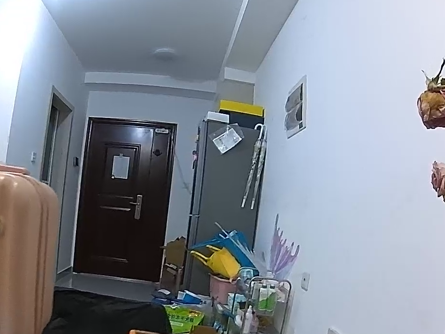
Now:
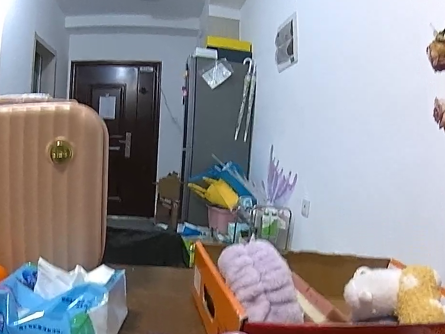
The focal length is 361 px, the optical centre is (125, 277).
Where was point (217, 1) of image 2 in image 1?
[232, 64]
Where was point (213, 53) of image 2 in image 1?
[225, 117]
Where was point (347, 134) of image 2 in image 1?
[350, 204]
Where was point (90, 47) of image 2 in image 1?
[108, 105]
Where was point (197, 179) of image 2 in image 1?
[200, 247]
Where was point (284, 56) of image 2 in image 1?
[293, 121]
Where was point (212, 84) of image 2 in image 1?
[222, 149]
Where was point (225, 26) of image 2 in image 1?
[240, 90]
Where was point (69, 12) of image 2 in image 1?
[89, 68]
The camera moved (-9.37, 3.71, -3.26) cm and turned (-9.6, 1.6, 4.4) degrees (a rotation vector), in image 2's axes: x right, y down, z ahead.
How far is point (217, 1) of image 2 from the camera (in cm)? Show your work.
In image 1: (232, 64)
Lens distortion: too large to triangulate
Depth by eye ≈ 277.1 cm
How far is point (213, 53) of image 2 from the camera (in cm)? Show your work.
In image 1: (225, 117)
Lens distortion: too large to triangulate
Depth by eye ≈ 256.9 cm
